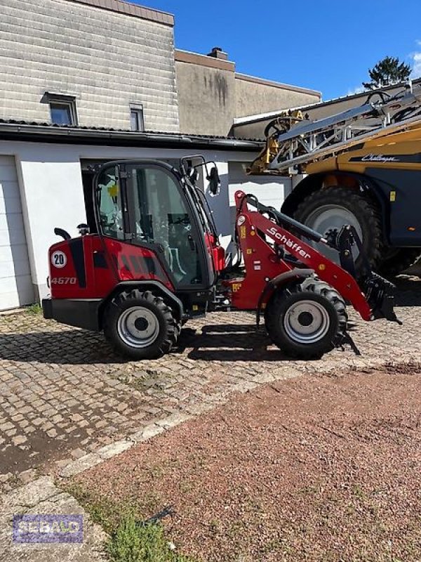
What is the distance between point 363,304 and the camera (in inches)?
204

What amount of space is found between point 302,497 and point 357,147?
639 centimetres

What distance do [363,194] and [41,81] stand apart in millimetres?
9453

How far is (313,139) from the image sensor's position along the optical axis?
8.31 meters

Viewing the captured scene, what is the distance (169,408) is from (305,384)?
1319 mm

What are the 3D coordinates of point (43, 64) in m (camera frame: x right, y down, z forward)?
(-4.53, -5.89, 12.26)

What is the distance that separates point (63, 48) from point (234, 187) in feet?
21.1

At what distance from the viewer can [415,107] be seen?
289 inches

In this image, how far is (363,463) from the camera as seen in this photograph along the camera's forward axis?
2.95 metres

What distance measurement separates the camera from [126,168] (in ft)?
16.9

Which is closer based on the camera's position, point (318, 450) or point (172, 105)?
point (318, 450)

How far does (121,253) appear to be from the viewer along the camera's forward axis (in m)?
5.22

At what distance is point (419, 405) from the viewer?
369 cm

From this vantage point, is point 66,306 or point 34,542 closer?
point 34,542

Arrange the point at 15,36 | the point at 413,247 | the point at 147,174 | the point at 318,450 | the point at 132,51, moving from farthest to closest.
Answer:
the point at 132,51
the point at 15,36
the point at 413,247
the point at 147,174
the point at 318,450

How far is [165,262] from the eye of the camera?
5.31 m

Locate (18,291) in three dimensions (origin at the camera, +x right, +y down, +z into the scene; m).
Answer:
(-3.49, 0.19, 8.20)

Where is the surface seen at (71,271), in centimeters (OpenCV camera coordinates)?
(-168, -11, 545)

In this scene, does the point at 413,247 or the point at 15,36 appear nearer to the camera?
the point at 413,247

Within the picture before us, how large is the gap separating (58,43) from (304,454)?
13.1 meters

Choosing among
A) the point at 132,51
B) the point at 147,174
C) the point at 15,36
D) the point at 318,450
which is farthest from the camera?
the point at 132,51

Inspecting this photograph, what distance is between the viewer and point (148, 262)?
5.27m

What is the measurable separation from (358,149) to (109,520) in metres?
6.81
